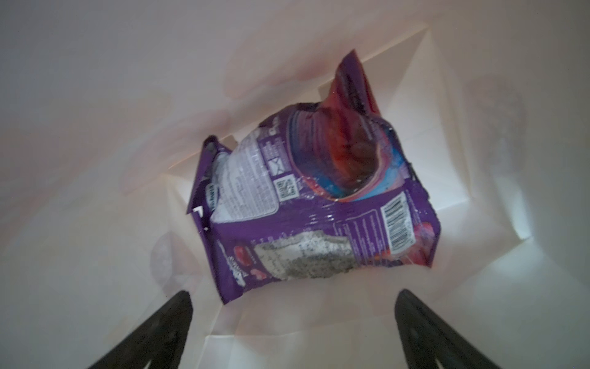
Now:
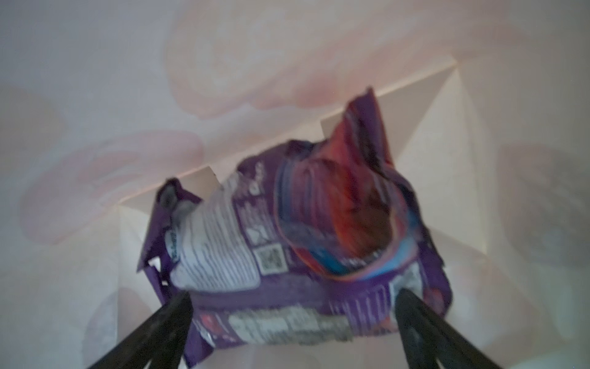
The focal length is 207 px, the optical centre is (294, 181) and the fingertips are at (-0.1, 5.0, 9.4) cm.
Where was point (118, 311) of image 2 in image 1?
[171, 246]
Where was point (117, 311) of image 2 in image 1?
[170, 246]
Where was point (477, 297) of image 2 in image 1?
[462, 228]
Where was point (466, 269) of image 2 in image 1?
[455, 208]
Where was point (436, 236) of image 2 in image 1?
[421, 173]
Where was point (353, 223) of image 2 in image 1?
[347, 155]
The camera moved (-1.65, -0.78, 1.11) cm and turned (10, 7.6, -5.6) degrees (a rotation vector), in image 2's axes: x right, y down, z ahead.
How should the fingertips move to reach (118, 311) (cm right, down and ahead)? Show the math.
In image 1: (171, 246)
Lens distortion: small, but non-square pixels can throw off triangulation
Estimated depth ≈ 18.2 cm
Right of the camera ≈ -15.5 cm
Down from the camera ≈ 10.7 cm
From the fingertips = (right, down, depth) - fingertips = (-15.5, 10.7, 18.2) - (-0.1, 5.0, 9.4) = (-15.4, 5.7, 8.8) cm
Is that point where the fingertips would close? no
